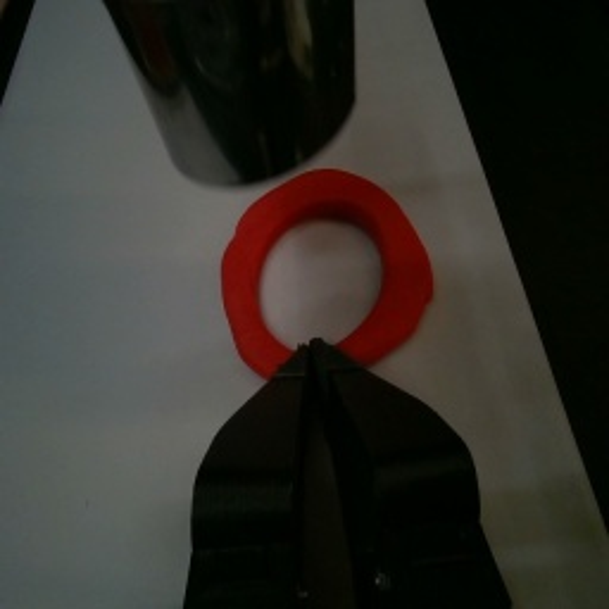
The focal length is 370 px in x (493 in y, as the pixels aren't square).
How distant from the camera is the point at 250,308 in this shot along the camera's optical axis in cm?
12.5

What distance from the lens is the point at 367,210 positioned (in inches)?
5.21

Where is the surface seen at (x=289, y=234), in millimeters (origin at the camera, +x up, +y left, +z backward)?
(20, 6, -139)

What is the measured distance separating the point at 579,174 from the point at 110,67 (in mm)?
205

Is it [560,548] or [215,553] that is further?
[560,548]

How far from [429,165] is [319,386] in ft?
0.254

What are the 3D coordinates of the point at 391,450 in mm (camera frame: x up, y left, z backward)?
(-22, -18, -76)

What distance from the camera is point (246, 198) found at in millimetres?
148

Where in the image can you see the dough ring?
(410, 281)

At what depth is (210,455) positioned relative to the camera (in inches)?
3.08

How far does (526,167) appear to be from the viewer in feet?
0.448

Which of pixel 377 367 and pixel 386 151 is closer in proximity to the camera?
pixel 377 367

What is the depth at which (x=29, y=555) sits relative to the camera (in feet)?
0.363

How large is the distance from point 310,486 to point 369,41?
0.145m

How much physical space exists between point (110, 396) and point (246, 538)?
0.079 metres

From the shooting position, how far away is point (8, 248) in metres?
0.147

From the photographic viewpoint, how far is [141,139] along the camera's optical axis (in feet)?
0.527
